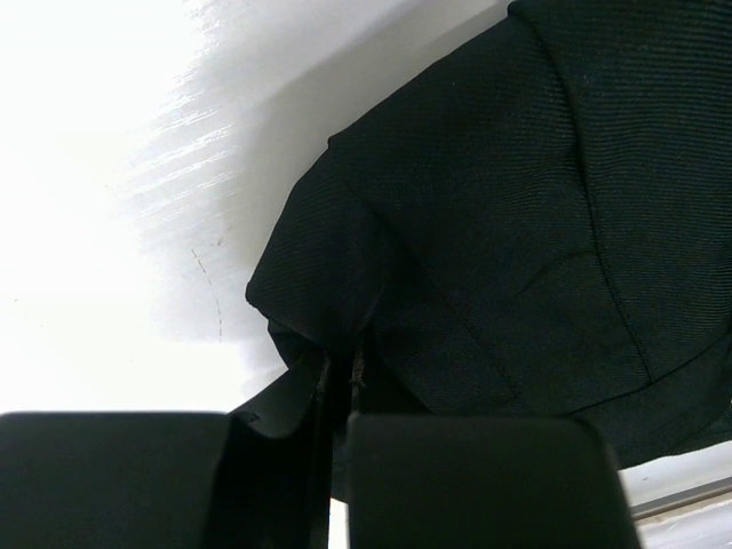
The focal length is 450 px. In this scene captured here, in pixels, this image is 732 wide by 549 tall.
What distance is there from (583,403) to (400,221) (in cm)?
12.7

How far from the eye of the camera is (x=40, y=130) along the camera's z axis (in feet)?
0.317

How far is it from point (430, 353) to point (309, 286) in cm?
5.6

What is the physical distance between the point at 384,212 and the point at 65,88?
0.249 feet

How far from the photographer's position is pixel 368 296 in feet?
0.431

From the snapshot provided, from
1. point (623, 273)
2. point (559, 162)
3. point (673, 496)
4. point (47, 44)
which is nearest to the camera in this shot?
point (47, 44)

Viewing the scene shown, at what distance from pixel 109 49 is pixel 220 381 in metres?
0.108

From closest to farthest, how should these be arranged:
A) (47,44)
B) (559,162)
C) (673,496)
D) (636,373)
(47,44) → (559,162) → (636,373) → (673,496)

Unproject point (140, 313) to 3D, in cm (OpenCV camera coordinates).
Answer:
(-6.8, 1.0, 13.3)

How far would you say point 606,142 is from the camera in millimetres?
115

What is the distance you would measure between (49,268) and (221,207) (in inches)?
1.98

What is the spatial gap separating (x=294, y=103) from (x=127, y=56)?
1.37 inches

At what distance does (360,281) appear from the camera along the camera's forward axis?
12.7cm

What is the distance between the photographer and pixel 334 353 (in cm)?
11.7

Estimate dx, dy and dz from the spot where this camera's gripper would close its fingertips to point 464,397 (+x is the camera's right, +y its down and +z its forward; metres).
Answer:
(0.043, 0.029, 0.023)

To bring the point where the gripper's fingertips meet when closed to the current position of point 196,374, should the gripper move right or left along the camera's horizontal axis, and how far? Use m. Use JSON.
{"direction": "left", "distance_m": 0.053}

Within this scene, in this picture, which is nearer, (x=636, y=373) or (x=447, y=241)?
(x=447, y=241)

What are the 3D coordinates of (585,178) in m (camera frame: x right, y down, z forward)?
(0.059, -0.027, 0.122)

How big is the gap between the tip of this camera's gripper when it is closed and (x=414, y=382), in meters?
0.033

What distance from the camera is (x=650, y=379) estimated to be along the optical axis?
18.4cm

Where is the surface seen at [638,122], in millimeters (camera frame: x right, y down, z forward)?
(69, -40, 113)

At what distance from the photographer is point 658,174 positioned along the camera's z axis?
0.124 m

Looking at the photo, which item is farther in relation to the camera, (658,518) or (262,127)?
(658,518)

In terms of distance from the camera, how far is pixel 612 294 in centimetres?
15.0

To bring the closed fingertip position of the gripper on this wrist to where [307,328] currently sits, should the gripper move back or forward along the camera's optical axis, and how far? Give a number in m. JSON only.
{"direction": "back", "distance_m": 0.022}

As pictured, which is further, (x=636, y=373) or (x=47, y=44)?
(x=636, y=373)

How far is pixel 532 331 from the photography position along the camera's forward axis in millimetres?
157
